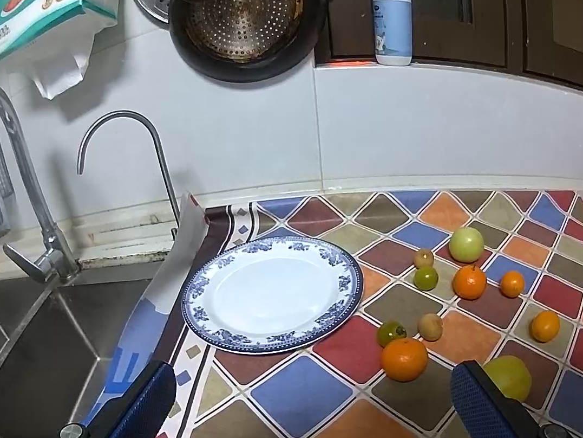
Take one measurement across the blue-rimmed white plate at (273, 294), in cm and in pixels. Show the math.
True size: about 21.7 cm
Edges: (183, 311), (362, 278)
Apparent size = sqrt((362 - 183)^2 + (311 - 278)^2) = 182 px
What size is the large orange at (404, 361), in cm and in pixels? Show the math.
True size: about 3.9 cm
Edges: (404, 337), (404, 381)
Apparent size = 381 - 337 = 44 px
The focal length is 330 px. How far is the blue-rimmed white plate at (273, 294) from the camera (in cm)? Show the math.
Distance from the camera = focal length * true size / apparent size = 330 * 21.7 / 182 = 39.3 cm
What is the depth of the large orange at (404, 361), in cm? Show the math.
Distance from the camera = focal length * true size / apparent size = 330 * 3.9 / 44 = 29.2 cm
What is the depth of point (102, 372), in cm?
35.0
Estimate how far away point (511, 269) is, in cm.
40.7
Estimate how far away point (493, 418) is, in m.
0.074
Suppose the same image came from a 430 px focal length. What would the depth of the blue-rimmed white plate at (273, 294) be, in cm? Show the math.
Distance from the camera = focal length * true size / apparent size = 430 * 21.7 / 182 = 51.3 cm
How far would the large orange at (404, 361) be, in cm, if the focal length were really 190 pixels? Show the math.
Distance from the camera = focal length * true size / apparent size = 190 * 3.9 / 44 = 16.8 cm
